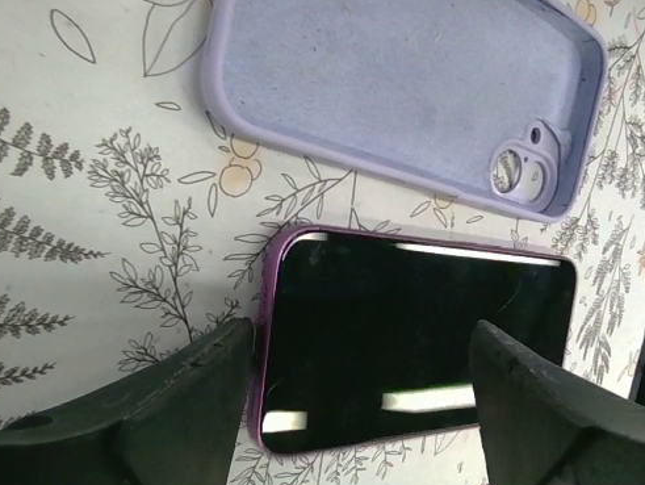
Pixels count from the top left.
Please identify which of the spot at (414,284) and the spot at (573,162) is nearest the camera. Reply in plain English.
The spot at (414,284) is in front.
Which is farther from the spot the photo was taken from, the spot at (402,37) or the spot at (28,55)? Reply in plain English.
the spot at (402,37)
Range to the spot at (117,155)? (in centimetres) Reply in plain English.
It's 13.1 cm away.
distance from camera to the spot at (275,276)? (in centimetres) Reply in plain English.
Its depth is about 14.8 cm.
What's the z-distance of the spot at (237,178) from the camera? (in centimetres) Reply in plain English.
The camera is 14.6 cm from the spot at (237,178).
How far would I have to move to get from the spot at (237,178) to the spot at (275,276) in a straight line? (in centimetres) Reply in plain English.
Somewhere around 3.0 cm.
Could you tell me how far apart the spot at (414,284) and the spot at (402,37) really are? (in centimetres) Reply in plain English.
I'd say 7.9 cm.
